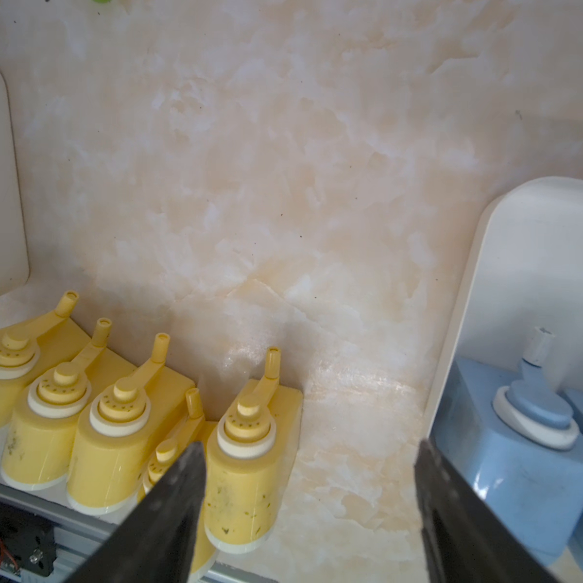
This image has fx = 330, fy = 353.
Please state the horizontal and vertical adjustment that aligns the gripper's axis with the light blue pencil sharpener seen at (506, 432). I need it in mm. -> 92 millimetres to the right and 40 millimetres down
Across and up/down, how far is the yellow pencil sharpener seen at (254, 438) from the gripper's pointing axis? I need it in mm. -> 33 millimetres to the left and 71 millimetres down
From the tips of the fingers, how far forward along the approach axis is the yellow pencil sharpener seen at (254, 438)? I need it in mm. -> 66 millimetres
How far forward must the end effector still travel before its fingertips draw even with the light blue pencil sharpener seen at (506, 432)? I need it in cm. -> 4.6 centimetres
